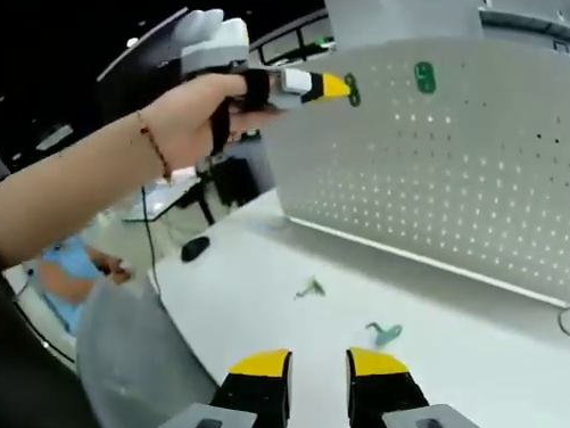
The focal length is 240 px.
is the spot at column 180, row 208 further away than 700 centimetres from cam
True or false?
False

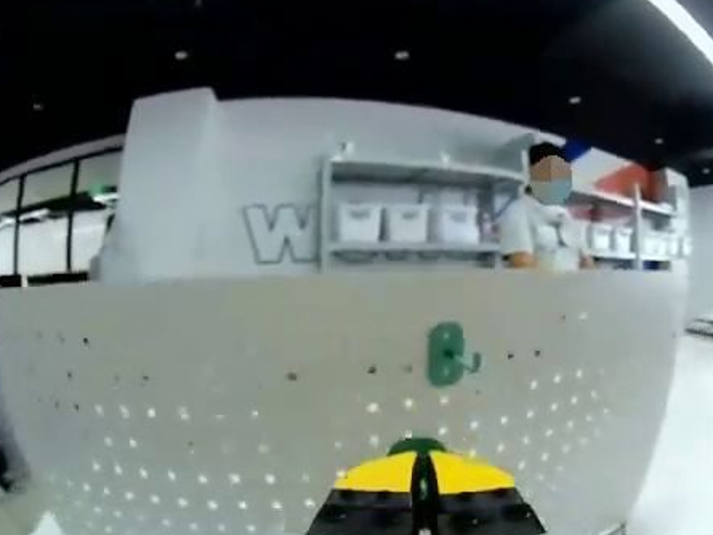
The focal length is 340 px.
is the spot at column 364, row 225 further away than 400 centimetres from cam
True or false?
False

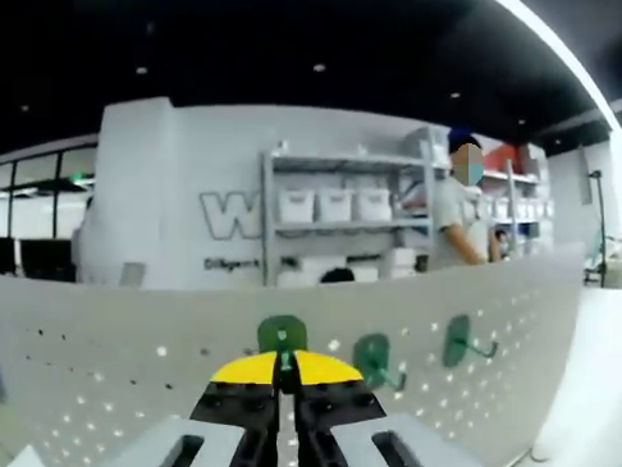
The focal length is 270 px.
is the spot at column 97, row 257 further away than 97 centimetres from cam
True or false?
True

